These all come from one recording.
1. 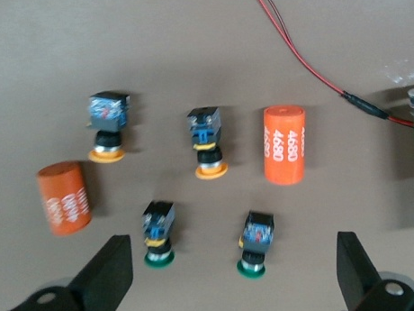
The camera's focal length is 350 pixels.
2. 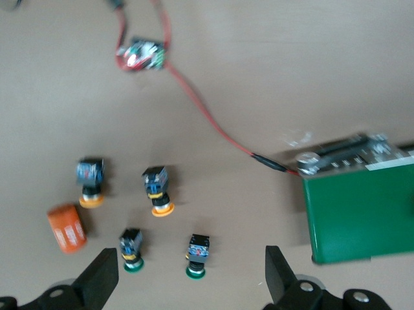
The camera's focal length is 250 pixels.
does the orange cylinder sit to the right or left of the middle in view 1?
Right.
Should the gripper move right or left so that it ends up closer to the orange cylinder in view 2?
Left.
